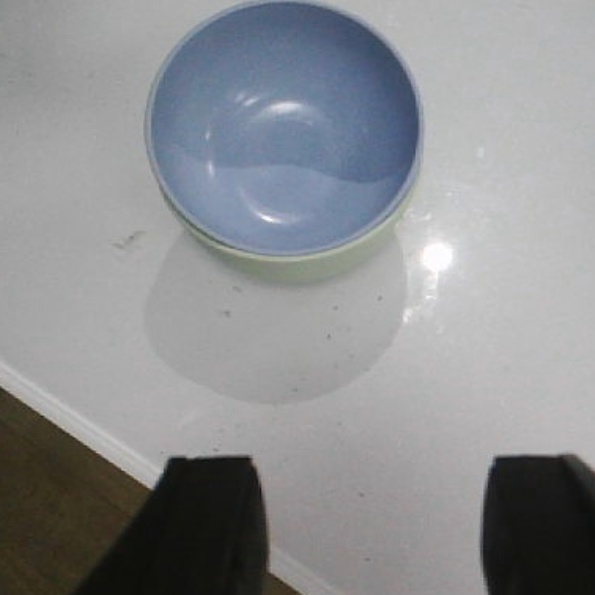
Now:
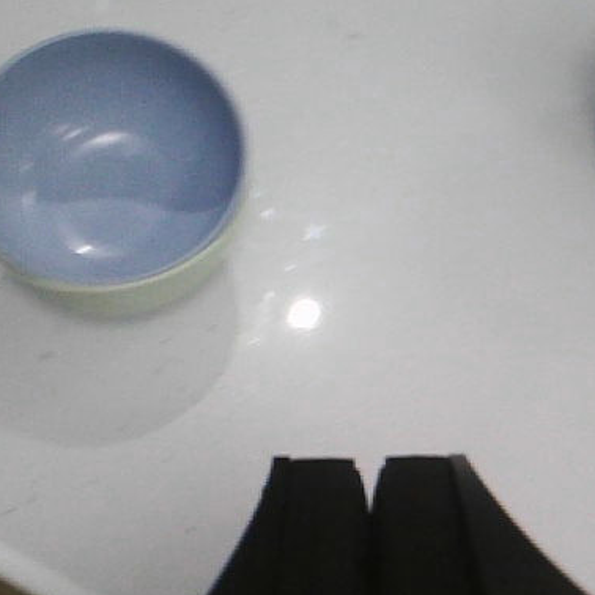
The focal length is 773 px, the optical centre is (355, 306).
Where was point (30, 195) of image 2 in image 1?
[210, 160]
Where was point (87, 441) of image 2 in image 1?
[262, 402]
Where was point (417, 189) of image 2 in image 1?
[591, 161]
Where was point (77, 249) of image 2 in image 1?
[255, 215]
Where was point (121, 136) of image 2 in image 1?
[297, 104]
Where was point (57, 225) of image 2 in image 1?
[237, 192]
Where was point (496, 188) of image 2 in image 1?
out of view
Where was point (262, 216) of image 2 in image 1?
[429, 185]
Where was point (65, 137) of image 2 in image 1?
[244, 104]
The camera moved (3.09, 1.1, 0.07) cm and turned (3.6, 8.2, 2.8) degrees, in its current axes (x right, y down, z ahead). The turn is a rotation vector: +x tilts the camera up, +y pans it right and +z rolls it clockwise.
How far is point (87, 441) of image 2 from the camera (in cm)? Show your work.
In image 1: (262, 402)
Lens distortion: small
Corrected for the turn = (262, 402) rotated by (-3.6, -8.2, -2.8) degrees = (152, 463)
Parallax in x = 152 - 87 = 65 px
Pixels from centre = 152 - 355 = -203 px
Depth = (focal length * move right - pixels from centre * move ahead) / parallax = (773 * 3.09 - (-203) * 0.07) / 65 = (2388.57 - (-14.21)) / 65 = 2402.78 / 65 = 37.0 cm
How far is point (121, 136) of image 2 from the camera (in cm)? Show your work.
In image 1: (297, 104)
Lens distortion: small
Corrected for the turn = (297, 104) rotated by (-3.6, -8.2, -2.8) degrees = (177, 157)
Parallax in x = 177 - 121 = 56 px
Pixels from centre = 177 - 355 = -178 px
Depth = (focal length * move right - pixels from centre * move ahead) / parallax = (773 * 3.09 - (-178) * 0.07) / 56 = (2388.57 - (-12.46)) / 56 = 2401.03 / 56 = 42.9 cm
